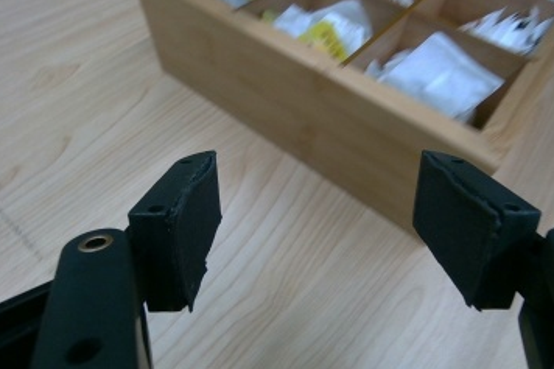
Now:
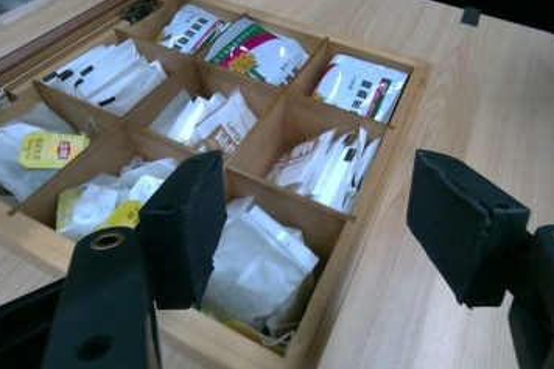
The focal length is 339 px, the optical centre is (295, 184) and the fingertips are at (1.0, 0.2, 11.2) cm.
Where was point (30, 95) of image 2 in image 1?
out of view
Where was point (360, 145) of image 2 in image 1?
[532, 20]
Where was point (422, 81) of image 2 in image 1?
out of view
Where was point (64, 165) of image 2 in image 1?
out of view
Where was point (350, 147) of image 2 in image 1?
[522, 20]
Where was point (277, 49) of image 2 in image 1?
out of view
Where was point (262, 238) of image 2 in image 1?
[453, 56]
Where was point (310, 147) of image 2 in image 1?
[473, 25]
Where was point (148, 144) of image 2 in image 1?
out of view
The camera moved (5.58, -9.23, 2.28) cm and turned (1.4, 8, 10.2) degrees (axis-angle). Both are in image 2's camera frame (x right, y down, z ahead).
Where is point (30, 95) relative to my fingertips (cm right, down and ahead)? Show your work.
Same point in image 1: out of view, so can't triangulate
Depth: about 20.7 cm
Right of the camera: about -16.4 cm
Down from the camera: about -5.5 cm
From the fingertips = (right, down, depth) - fingertips = (-16.4, -5.5, 20.7) - (1.0, 0.2, 11.2) = (-17.4, -5.7, 9.5) cm
Would the fingertips close on that exact spot? no
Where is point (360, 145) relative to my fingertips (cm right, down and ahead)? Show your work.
Same point in image 1: (532, 20)
Lens distortion: small
Without the rotation = (532, 20) rotated by (-1.4, -8, -10.2) degrees = (437, 10)
Shift in y = 10 - 145 = -135 px
Pixels from centre = 10 - 184 = -174 px
Depth = (focal length * move down - pixels from centre * move ahead) / shift = (339 * (-9.23) - (-174) * 2.28) / (-135) = (-3128.97 - (-396.72)) / (-135) = -2732.25 / (-135) = 20.2 cm
Right of the camera = (x - centre x) * depth / focal length = (360 - 295) * 20.2 / 339 = 3.9 cm
Down from the camera = (y - centre y) * depth / focal length = (145 - 184) * 20.2 / 339 = -2.3 cm
From the fingertips = (right, down, depth) - fingertips = (3.9, -2.3, 20.2) - (1.0, 0.2, 11.2) = (2.9, -2.5, 9.0) cm
Would the fingertips close on that exact spot? no
